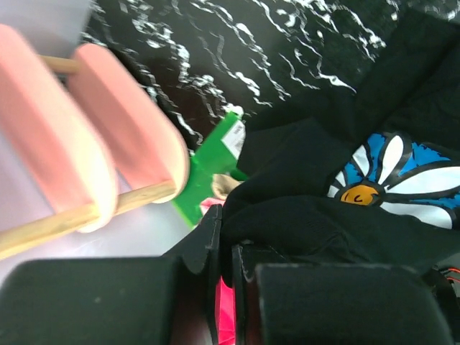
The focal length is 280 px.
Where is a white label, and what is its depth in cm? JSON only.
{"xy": [233, 139], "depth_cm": 48.2}
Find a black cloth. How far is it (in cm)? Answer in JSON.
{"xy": [412, 113], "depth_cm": 32.6}
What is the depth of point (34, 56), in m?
0.43
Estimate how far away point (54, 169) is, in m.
0.44
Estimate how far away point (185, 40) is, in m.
0.50
